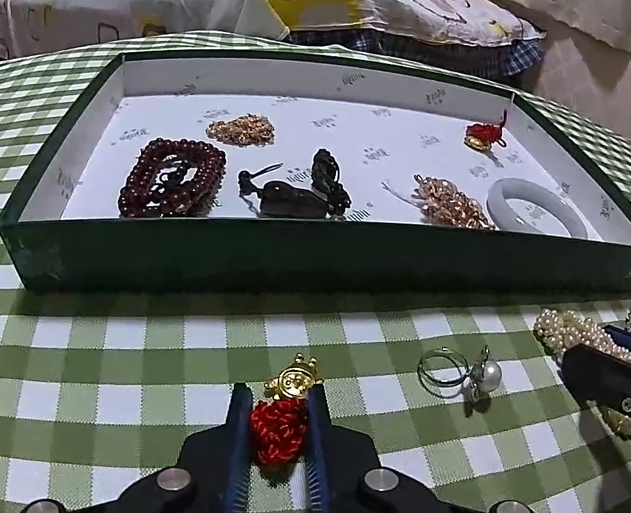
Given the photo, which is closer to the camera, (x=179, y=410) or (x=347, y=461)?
(x=347, y=461)

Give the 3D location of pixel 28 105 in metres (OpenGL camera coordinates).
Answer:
(-0.221, 0.125, -0.267)

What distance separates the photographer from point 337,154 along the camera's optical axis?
24.5 cm

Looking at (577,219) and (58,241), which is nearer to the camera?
(58,241)

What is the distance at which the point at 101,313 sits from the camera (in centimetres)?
13.9

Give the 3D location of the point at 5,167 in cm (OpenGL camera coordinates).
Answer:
(-18.0, 5.7, -20.0)

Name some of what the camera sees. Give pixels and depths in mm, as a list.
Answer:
- red knot charm (277,433): 111 mm

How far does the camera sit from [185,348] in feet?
0.44

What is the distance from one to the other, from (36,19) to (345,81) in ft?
3.83

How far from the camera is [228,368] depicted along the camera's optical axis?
13.2 cm

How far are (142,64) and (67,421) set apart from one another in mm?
255

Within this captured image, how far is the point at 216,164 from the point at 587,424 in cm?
20.3

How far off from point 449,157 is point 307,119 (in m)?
0.10

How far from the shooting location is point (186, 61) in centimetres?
27.7

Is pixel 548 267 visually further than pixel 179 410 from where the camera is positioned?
Yes

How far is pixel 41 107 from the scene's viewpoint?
0.26 metres

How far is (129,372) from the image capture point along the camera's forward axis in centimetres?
12.4

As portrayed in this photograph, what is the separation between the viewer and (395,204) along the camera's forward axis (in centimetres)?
21.6
